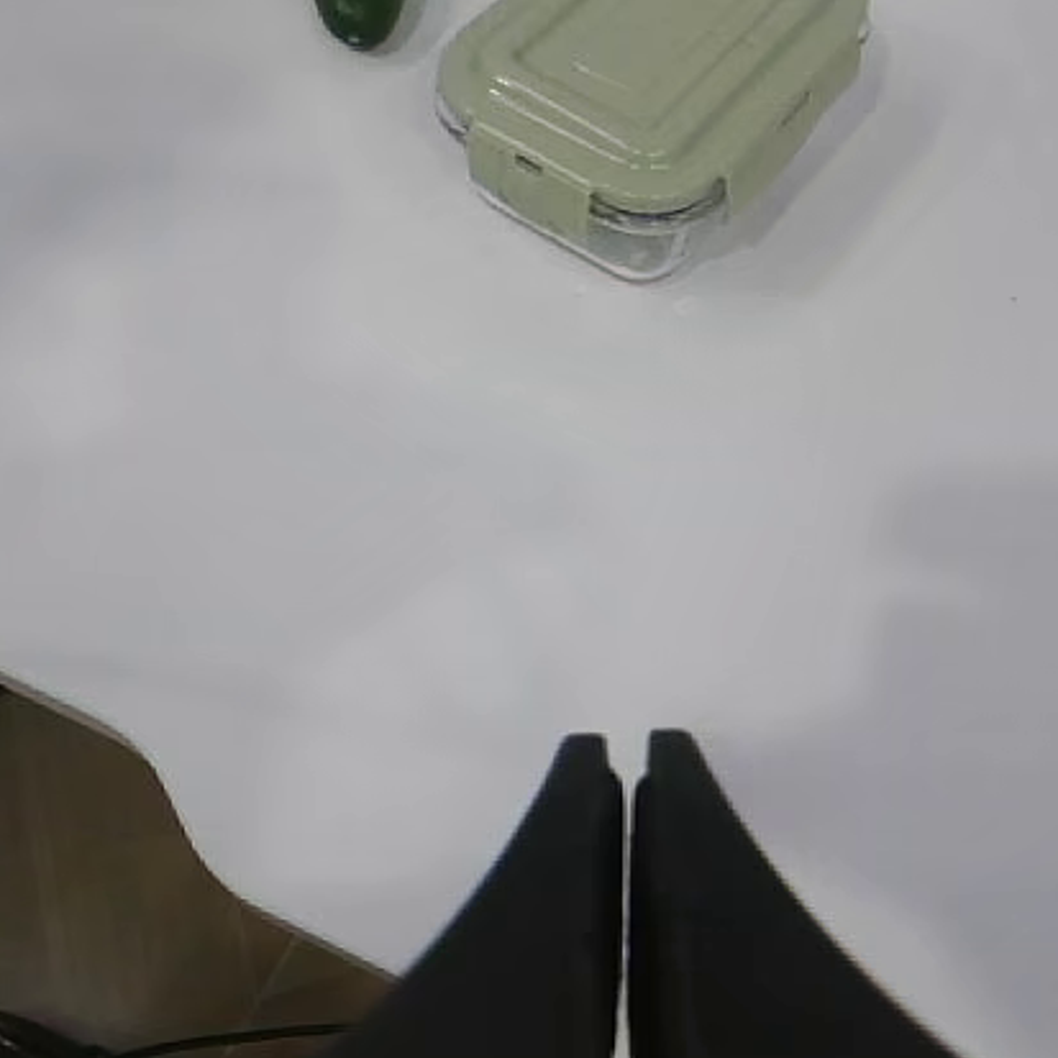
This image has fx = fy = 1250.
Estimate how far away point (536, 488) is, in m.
0.38
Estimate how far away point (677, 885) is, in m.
0.09
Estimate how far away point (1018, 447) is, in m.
0.40
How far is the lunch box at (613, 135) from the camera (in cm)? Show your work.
True size ~ 11.8 cm
Edges: (454, 135), (810, 135)
Apparent size = 810 - 454 = 356 px
Depth = focal length * true size / apparent size = 1250 * 11.8 / 356 = 41.4 cm
